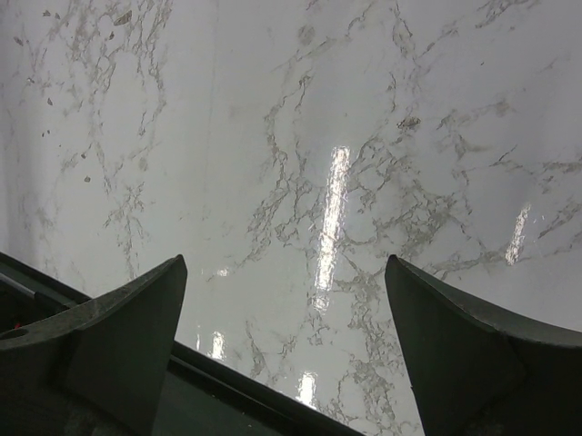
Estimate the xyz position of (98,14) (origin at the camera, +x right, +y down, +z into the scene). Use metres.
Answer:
(-0.185, -0.199, 0.341)

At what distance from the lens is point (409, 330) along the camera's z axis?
12.4 centimetres

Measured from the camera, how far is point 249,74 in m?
0.270

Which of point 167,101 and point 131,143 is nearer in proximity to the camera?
point 167,101

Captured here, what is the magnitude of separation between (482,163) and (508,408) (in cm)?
16.7

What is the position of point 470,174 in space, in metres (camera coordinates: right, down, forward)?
(0.107, -0.026, 0.208)

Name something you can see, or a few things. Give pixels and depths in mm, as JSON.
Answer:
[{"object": "dark strip", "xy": [274, 403], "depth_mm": 306}]

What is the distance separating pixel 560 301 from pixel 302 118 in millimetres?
193

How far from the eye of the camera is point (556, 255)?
193 mm

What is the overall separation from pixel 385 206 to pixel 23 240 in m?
0.484

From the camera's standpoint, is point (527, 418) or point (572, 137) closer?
point (527, 418)

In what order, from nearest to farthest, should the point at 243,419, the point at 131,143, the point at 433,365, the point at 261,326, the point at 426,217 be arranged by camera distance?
the point at 433,365 < the point at 426,217 < the point at 261,326 < the point at 243,419 < the point at 131,143

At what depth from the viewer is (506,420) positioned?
7.1 cm

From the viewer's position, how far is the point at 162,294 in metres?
0.123

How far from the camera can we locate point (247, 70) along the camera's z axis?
0.270m

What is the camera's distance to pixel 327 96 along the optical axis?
0.243 metres

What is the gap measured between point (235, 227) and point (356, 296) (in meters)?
0.112

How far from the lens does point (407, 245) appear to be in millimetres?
231
